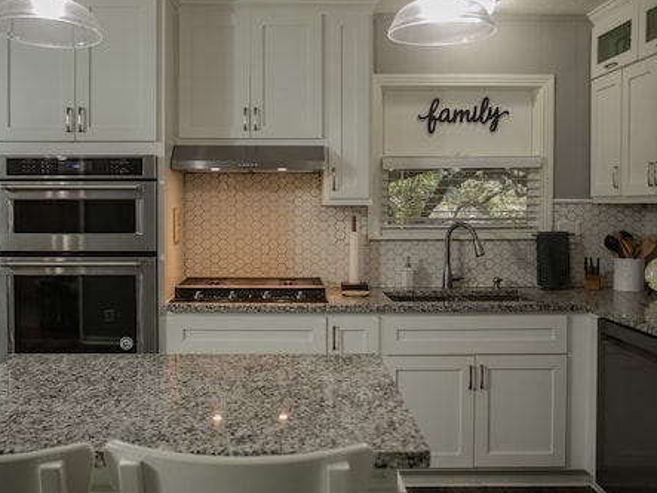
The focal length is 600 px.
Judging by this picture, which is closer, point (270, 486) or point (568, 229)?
point (270, 486)

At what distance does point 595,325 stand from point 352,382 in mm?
1787

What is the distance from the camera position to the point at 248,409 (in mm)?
1380

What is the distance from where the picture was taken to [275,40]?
3151mm

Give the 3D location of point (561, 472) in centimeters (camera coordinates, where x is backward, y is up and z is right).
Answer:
(-308, -113, 117)

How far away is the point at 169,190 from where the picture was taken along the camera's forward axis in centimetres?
302

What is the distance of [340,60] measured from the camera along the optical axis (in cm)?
317

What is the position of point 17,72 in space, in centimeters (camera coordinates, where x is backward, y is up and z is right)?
(-287, 86, -154)

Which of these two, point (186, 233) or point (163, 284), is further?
point (186, 233)

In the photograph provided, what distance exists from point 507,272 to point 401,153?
947 millimetres

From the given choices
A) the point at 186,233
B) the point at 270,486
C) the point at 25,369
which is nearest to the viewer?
the point at 270,486

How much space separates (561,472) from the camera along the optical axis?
3.08m

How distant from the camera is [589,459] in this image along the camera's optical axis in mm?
2984

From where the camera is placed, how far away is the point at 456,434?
299 cm

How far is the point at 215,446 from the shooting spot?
3.78 feet

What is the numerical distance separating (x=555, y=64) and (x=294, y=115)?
1604 millimetres

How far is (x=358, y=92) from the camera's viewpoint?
125 inches

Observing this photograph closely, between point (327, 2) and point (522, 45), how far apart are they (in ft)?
3.99

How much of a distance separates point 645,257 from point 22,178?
11.1 ft

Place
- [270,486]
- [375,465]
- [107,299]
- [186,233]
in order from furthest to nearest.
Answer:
1. [186,233]
2. [107,299]
3. [375,465]
4. [270,486]

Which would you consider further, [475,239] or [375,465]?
[475,239]

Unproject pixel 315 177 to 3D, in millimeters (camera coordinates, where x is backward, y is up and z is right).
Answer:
(-3495, 404, -80)

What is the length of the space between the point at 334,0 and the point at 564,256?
1.92m
